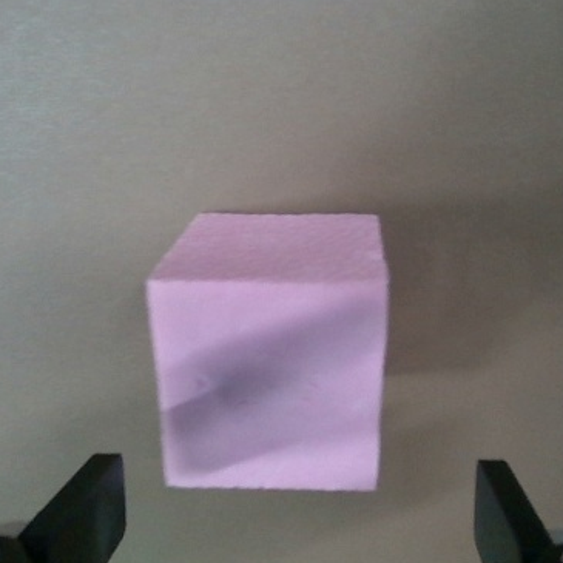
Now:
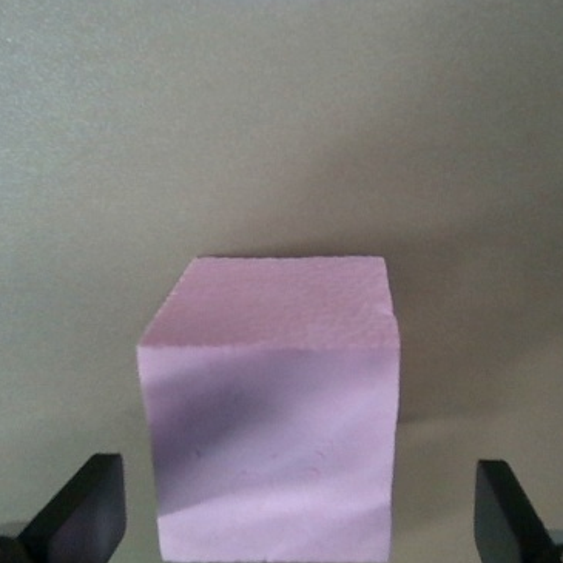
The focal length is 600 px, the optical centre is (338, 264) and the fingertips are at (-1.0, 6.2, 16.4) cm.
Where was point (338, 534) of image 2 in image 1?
[329, 463]
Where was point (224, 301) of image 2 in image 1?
[227, 247]
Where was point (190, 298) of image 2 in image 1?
[196, 244]
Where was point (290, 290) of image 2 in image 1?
[289, 240]
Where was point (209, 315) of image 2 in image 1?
[213, 257]
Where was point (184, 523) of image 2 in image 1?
[187, 449]
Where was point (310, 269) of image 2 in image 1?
[308, 223]
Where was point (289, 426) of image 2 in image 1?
[285, 357]
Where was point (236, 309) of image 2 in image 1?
[238, 253]
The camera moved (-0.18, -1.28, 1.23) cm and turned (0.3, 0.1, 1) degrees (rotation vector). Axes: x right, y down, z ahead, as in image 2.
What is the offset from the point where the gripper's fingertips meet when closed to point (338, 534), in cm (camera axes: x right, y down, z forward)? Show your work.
Match in image 1: (329, 463)
Lens distortion: small
Without the rotation = (329, 463) rotated by (-0.3, -0.1, -1) degrees = (331, 467)
Shift in y = 467 − 534 = -67 px
Pixels from centre = 467 − 264 = 203 px
Depth = (focal length × move down − pixels from centre × move ahead) ÷ shift = (600 × (-1.28) − 203 × 1.23) ÷ (-67) = (-768 − 249.69) ÷ (-67) = -1017.69 ÷ (-67) = 15.2 cm
Right of the camera = (x − centre x) × depth ÷ focal length = (338 − 338) × 15.2 ÷ 600 = 0.0 cm
Down from the camera = (y − centre y) × depth ÷ focal length = (534 − 264) × 15.2 ÷ 600 = 6.8 cm
Offset = (right, down, depth) − fingertips = (0.0, 6.8, 15.2) − (-1.0, 6.2, 16.4) = (1.0, 0.6, -1.2) cm
Is that point where the fingertips would close? yes
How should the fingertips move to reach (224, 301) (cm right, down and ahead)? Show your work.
Match in image 1: (227, 247)
Lens distortion: small
Without the rotation = (227, 247) rotated by (-0.3, -0.1, -1) degrees = (226, 252)
Shift in y = 252 − 301 = -49 px
Pixels from centre = 252 − 264 = -12 px
Depth = (focal length × move down − pixels from centre × move ahead) ÷ shift = (600 × (-1.28) − (-12) × 1.23) ÷ (-49) = (-768 − (-14.76)) ÷ (-49) = -753.24 ÷ (-49) = 15.4 cm
Right of the camera = (x − centre x) × depth ÷ focal length = (224 − 338) × 15.4 ÷ 600 = -2.9 cm
Down from the camera = (y − centre y) × depth ÷ focal length = (301 − 264) × 15.4 ÷ 600 = 0.9 cm
Offset = (right, down, depth) − fingertips = (-2.9, 0.9, 15.4) − (-1.0, 6.2, 16.4) = (-1.9, -5.3, -1.0) cm
Is that point where the fingertips would close? no
